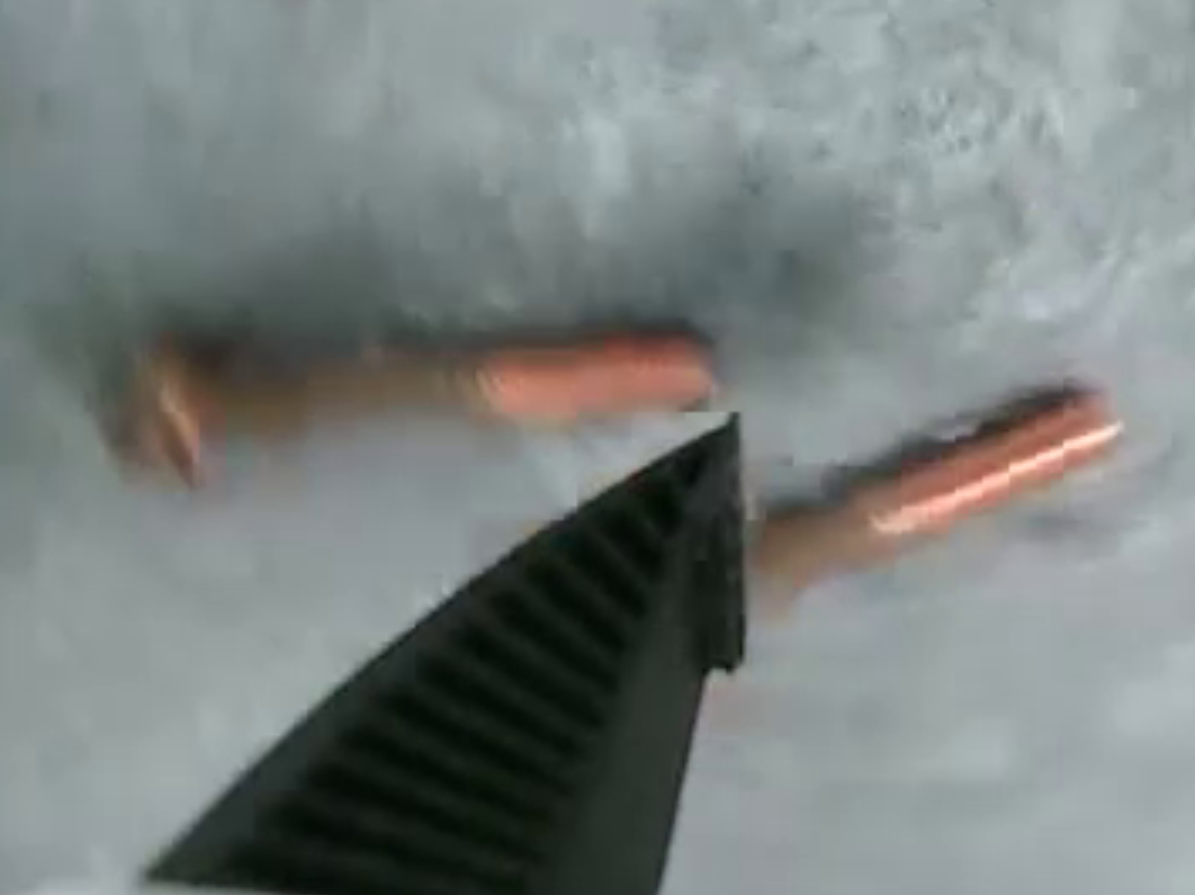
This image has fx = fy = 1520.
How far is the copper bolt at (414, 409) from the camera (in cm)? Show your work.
Real span: about 7.0 cm
Opposite edges: (129, 414), (693, 406)
Span in the image = sqrt((693 - 129)^2 + (414 - 406)^2) = 564 px
Distance from the camera = focal length * real span / span in the image = 1520 * 7.0 / 564 = 18.9 cm
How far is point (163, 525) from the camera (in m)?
0.205
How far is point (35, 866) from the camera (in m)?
0.226
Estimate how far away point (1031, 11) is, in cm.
17.1
